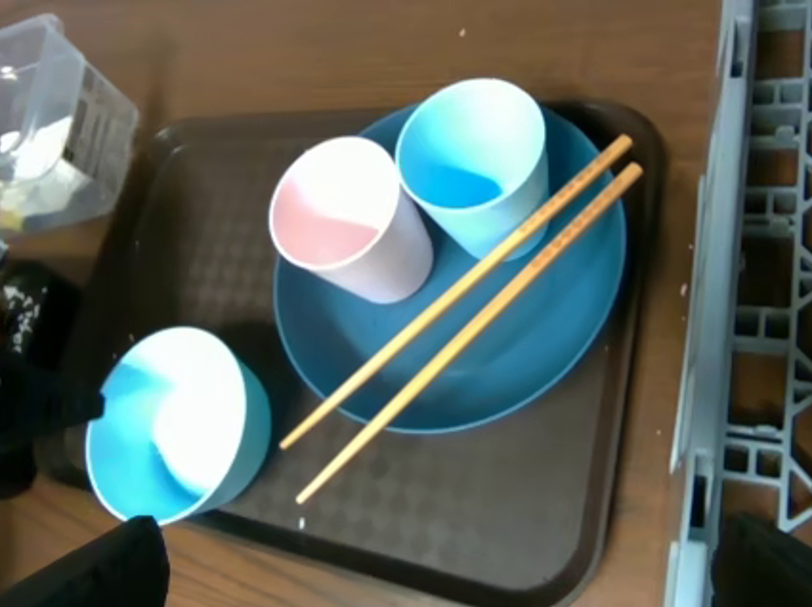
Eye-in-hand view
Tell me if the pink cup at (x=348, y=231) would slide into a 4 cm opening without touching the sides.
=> No.
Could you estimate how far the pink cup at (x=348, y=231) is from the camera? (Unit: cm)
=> Approx. 37.4 cm.
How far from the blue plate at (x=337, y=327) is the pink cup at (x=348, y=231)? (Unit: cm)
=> Approx. 5.9 cm.
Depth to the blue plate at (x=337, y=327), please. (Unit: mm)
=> Approx. 385 mm.
